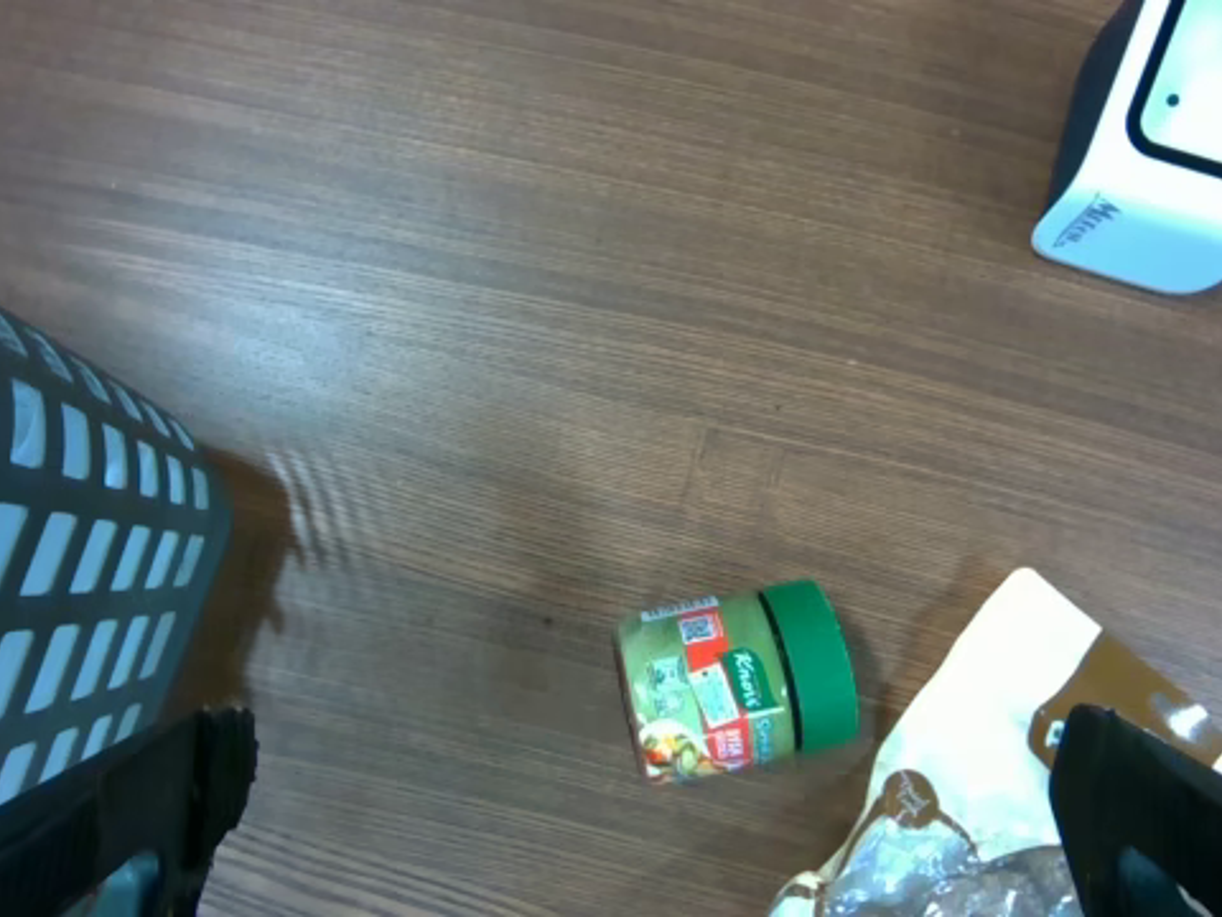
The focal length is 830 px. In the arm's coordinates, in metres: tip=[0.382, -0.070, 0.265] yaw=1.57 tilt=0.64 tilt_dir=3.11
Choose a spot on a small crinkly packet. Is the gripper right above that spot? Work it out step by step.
Small crinkly packet: pixel (950, 852)
Going straight down, the gripper lands at: (626, 658)
Error right in the image: about 0.141 m
Error up in the image: about -0.085 m
Image right, in the arm's axes = (cos(yaw), sin(yaw)) = (cos(1.57), sin(1.57)) = (0.001, 1.000)
Image up, in the arm's axes = (-sin(yaw), cos(yaw)) = (-1.000, 0.001)
Move = error right * image right + error up * image up = 0.141 * (0.001, 1.000) + (-0.085) * (-1.000, 0.001) = (0.085, 0.141) m
Goal = tip + move = (0.382, -0.070) + (0.085, 0.141) = (0.467, 0.071) m
Distance to move = sqrt(0.085^2 + 0.141^2) = 0.165 m
Lined up (within 0.02 m)? 0.165 >= 0.02, so no
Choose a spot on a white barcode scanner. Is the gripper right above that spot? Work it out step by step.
White barcode scanner: pixel (1215, 75)
Going straight down, the gripper lands at: (626, 658)
Error right in the image: about 0.238 m
Error up in the image: about 0.234 m
Image right, in the arm's axes = (cos(yaw), sin(yaw)) = (cos(1.57), sin(1.57)) = (0.001, 1.000)
Image up, in the arm's axes = (-sin(yaw), cos(yaw)) = (-1.000, 0.001)
Move = error right * image right + error up * image up = 0.238 * (0.001, 1.000) + 0.234 * (-1.000, 0.001) = (-0.234, 0.238) m
Goal = tip + move = (0.382, -0.070) + (-0.234, 0.238) = (0.148, 0.168) m
Distance to move = sqrt((-0.234)^2 + 0.238^2) = 0.334 m
Lined up (within 0.02 m)? 0.334 >= 0.02, so no
